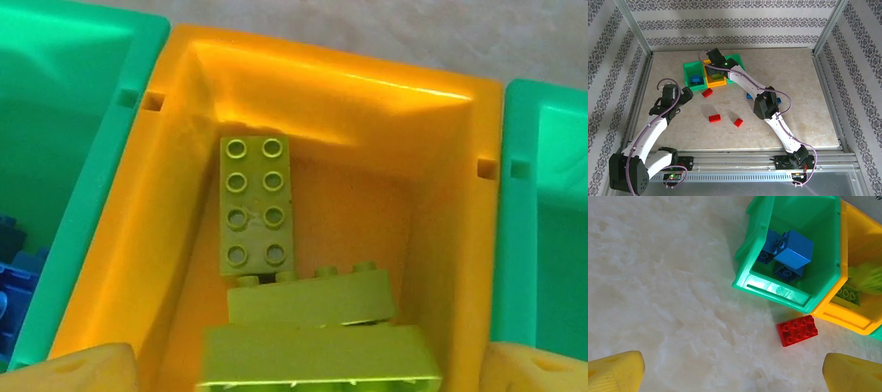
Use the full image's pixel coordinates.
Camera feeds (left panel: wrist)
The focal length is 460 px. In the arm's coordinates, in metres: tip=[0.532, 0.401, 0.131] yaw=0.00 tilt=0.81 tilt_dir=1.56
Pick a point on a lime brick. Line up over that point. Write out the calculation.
Lime brick: pixel (318, 382)
Spot straight below the gripper: (307, 367)
Gap right in the picture ~ 0.003 m
Gap up in the picture ~ -0.003 m
Picture right, in the arm's axes = (cos(yaw), sin(yaw)) = (cos(0.00), sin(0.00)) = (1.000, 0.000)
Picture up, in the arm's axes = (-sin(yaw), cos(yaw)) = (0.000, 1.000)
Move = gap right * picture right + gap up * picture up = 0.003 * (1.000, 0.000) + (-0.003) * (0.000, 1.000) = (0.003, -0.003) m
Target = tip + move = (0.532, 0.401) + (0.003, -0.003) = (0.535, 0.398) m
Distance to move = sqrt(0.003**2 + (-0.003)**2) = 0.004 m
Lined up already (within 0.02 m)? 0.004 < 0.02, so yes
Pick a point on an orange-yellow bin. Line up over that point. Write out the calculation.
Orange-yellow bin: pixel (318, 69)
Spot straight below the gripper: (307, 367)
Gap right in the picture ~ 0.004 m
Gap up in the picture ~ 0.097 m
Picture right, in the arm's axes = (cos(yaw), sin(yaw)) = (cos(0.00), sin(0.00)) = (1.000, 0.000)
Picture up, in the arm's axes = (-sin(yaw), cos(yaw)) = (0.000, 1.000)
Move = gap right * picture right + gap up * picture up = 0.004 * (1.000, 0.000) + 0.097 * (0.000, 1.000) = (0.004, 0.097) m
Target = tip + move = (0.532, 0.401) + (0.004, 0.097) = (0.536, 0.498) m
Distance to move = sqrt(0.004**2 + 0.097**2) = 0.097 m
Lined up already (within 0.02 m)? 0.097 >= 0.02, so no
